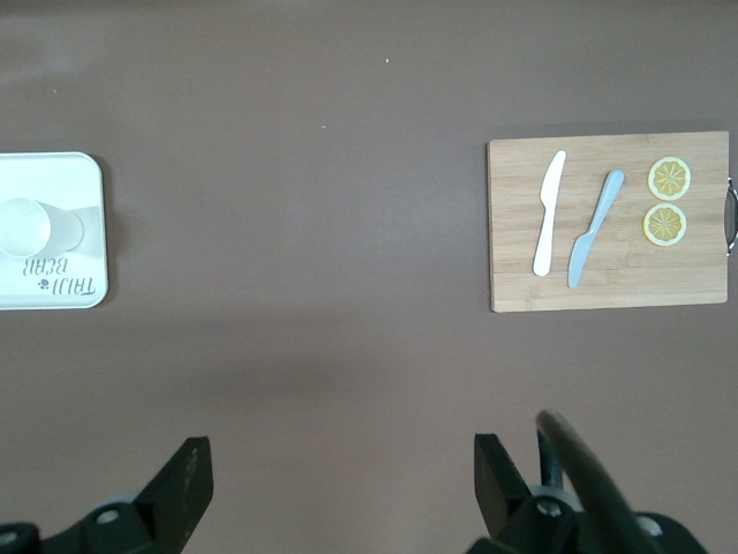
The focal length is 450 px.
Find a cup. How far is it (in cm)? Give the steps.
Location: (35, 227)
Edges: (42, 203), (42, 255)
Apparent size = 255 - 203 = 52 px
True size: about 6.6 cm
Distance from the camera = focal length * true size / apparent size = 450 * 6.6 / 52 = 57.1 cm
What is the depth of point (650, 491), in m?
0.649
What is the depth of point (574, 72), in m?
0.615
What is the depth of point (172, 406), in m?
0.650
